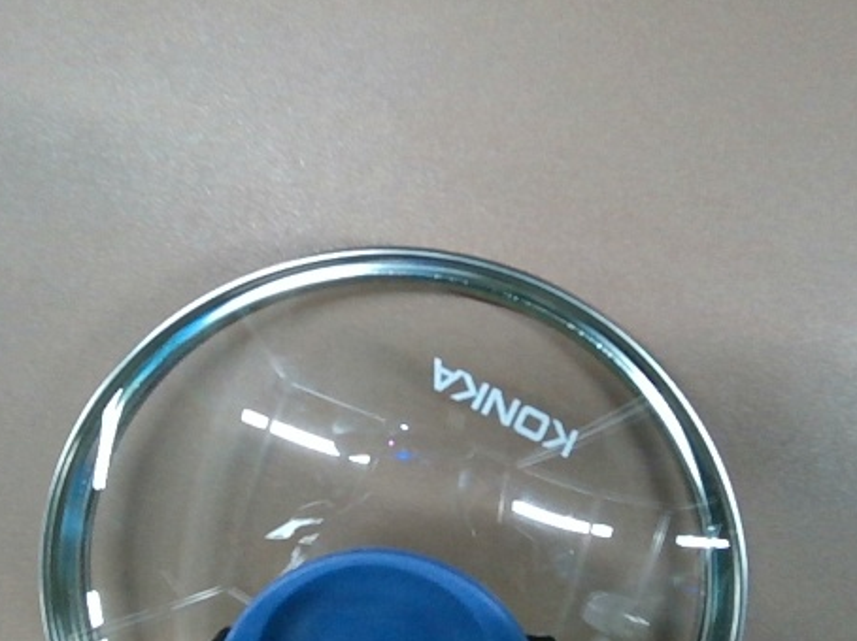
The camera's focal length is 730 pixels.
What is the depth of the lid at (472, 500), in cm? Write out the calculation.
Actual size ~ 16.7 cm
Edges: (58, 475), (736, 516)
Apparent size = sqrt((736 - 58)**2 + (516 - 475)**2) = 679 px
Distance from the camera = focal length * actual size / apparent size = 730 * 16.7 / 679 = 18.0 cm
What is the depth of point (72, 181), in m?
0.186
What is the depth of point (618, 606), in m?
0.187
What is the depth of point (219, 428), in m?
0.189
